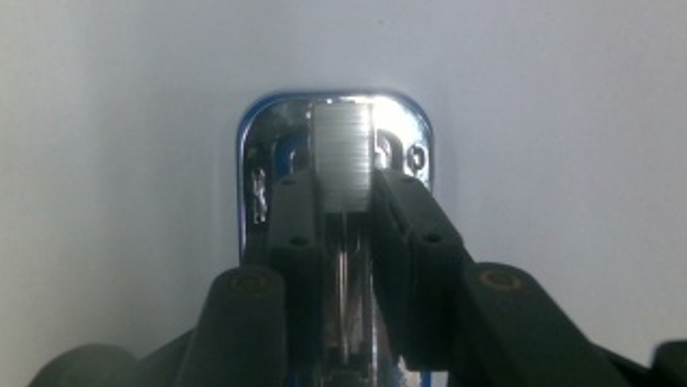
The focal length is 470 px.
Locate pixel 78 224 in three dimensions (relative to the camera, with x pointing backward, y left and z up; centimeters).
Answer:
(-13.8, 8.2, -1.0)

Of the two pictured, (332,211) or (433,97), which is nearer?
(332,211)

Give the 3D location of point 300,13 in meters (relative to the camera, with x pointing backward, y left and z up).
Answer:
(-0.139, 0.013, 0.054)

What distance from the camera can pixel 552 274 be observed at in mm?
147

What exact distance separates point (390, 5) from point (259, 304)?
10.8 centimetres

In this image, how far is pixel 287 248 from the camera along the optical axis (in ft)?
0.243

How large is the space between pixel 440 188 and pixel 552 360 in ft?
0.294

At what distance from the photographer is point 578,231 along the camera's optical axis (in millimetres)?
147

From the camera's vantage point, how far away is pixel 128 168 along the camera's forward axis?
138 mm

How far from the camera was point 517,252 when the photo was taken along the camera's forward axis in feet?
0.479

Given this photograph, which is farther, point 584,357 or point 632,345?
point 632,345

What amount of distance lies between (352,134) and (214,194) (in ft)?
0.211

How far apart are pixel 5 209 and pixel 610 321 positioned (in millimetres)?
188

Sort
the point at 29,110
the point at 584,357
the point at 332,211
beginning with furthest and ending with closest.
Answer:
the point at 29,110
the point at 332,211
the point at 584,357

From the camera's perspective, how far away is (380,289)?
0.299ft

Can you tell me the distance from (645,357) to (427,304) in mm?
110

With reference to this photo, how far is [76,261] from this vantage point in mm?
138

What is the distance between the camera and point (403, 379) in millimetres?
118

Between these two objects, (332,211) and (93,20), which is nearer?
(332,211)

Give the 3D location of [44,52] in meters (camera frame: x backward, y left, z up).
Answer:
(-0.135, 0.092, 0.044)

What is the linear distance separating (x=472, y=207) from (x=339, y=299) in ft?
0.216

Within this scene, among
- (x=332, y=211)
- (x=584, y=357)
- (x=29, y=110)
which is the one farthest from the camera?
(x=29, y=110)

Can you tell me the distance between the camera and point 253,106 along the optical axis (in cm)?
13.4
